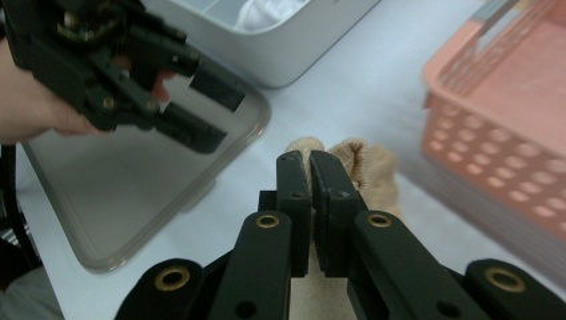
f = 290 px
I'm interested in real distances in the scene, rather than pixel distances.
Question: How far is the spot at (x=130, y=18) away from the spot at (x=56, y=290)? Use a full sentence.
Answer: A straight line from the spot at (x=130, y=18) to the spot at (x=56, y=290) would be 0.245 metres long.

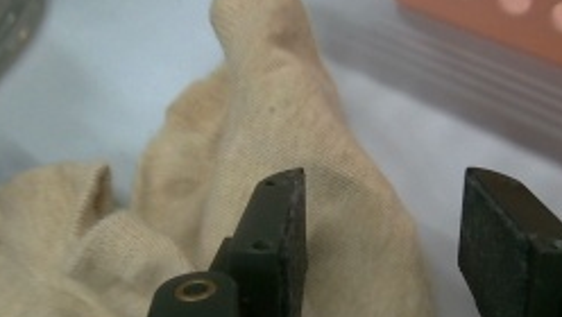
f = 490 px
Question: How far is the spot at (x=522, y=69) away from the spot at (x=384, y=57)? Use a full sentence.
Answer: A straight line from the spot at (x=522, y=69) to the spot at (x=384, y=57) would be 0.042 metres long.

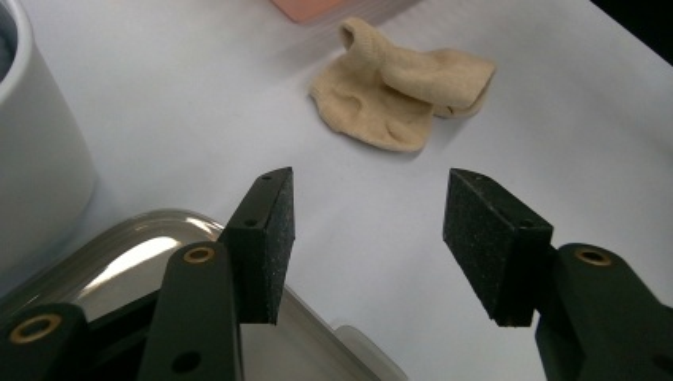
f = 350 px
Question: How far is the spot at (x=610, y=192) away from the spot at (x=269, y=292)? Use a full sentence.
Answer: A straight line from the spot at (x=610, y=192) to the spot at (x=269, y=292) would be 0.279 metres long.

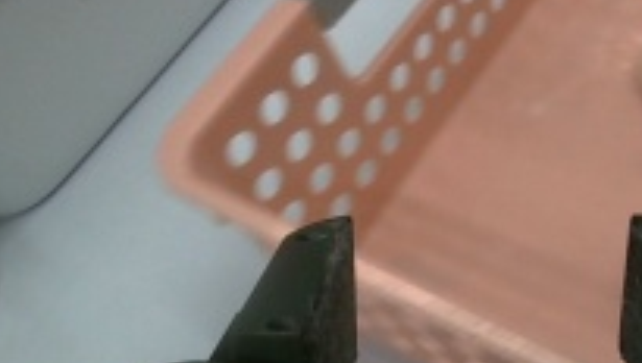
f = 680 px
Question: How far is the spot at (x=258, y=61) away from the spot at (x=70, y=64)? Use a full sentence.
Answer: A straight line from the spot at (x=258, y=61) to the spot at (x=70, y=64) would be 0.139 metres long.

